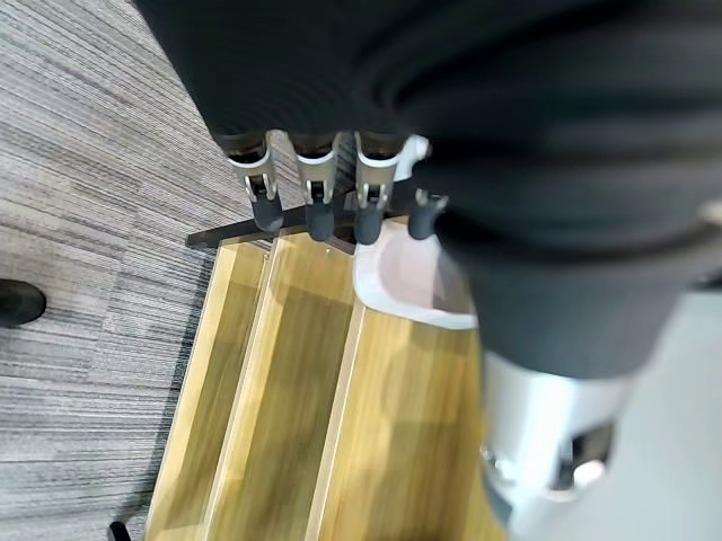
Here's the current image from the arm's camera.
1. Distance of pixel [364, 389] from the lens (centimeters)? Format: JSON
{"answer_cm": 34.8}
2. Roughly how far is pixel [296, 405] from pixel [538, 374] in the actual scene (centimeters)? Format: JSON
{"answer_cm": 45.8}
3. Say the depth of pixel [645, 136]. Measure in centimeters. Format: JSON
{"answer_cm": 4.3}
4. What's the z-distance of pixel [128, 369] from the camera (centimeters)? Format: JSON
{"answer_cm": 58.8}
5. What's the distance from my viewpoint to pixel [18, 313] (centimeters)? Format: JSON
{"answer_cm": 47.2}
